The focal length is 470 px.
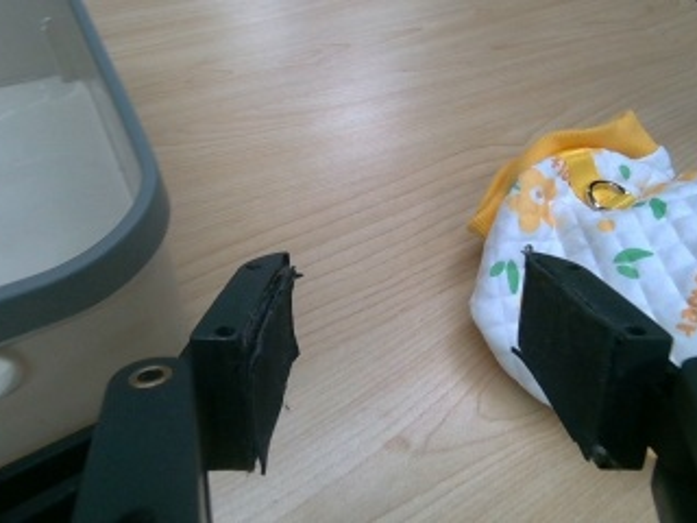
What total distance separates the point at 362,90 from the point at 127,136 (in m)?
0.219

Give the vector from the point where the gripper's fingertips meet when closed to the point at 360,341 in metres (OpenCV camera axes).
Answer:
(-0.007, 0.028, 0.098)

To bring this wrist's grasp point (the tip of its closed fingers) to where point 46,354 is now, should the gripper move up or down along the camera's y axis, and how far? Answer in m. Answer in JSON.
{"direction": "down", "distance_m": 0.019}

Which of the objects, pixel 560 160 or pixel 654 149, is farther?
pixel 654 149

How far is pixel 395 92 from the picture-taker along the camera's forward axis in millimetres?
336

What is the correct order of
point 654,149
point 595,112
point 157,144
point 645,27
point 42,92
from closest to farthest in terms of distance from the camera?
point 654,149 < point 157,144 < point 42,92 < point 595,112 < point 645,27

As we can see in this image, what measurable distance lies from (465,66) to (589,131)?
166 mm

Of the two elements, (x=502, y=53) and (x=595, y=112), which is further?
(x=502, y=53)

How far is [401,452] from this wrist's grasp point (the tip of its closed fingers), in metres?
0.096

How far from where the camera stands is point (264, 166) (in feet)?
0.915

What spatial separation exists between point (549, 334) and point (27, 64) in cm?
35.9

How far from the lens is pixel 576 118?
1.079 feet

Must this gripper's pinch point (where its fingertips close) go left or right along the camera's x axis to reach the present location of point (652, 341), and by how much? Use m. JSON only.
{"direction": "right", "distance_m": 0.030}

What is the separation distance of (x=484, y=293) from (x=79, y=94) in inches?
11.16

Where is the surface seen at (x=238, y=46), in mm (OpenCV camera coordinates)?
(-84, -164, 362)

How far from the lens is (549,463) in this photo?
181 millimetres

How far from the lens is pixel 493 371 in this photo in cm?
20.5

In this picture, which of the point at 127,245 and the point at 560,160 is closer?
the point at 127,245

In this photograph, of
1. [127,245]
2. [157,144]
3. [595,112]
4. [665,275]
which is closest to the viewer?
[127,245]

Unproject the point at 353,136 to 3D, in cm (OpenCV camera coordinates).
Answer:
(0.4, -8.0, 30.1)

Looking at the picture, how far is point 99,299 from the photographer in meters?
0.127

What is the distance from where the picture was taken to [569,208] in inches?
8.18

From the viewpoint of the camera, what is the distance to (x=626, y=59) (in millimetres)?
388

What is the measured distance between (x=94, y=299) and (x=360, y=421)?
10.9cm

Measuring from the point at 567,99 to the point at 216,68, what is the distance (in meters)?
0.257

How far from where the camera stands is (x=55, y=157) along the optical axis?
0.896 feet

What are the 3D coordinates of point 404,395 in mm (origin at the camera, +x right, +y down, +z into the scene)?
(23, 56, 196)
